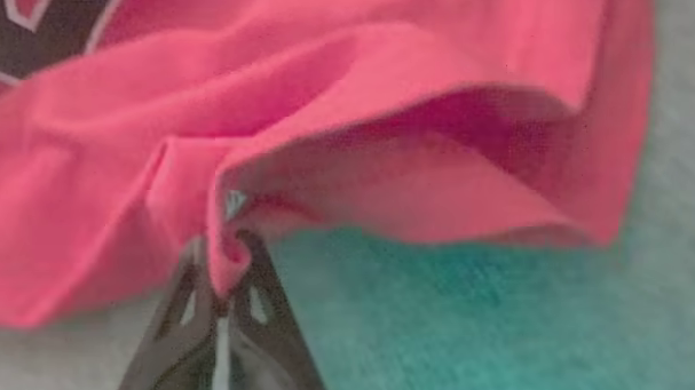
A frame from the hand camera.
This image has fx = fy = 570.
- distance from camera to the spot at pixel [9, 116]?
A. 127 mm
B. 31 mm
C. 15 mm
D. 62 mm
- A
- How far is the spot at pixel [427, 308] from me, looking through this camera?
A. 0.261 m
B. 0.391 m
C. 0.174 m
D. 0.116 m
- D
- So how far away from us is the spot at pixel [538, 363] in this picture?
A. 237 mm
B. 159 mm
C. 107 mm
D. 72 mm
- C
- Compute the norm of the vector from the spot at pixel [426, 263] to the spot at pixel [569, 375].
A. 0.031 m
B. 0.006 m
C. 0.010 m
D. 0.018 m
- A
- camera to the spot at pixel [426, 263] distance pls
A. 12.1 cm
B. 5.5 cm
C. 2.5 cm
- A
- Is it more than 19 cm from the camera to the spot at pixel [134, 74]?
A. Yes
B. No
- B
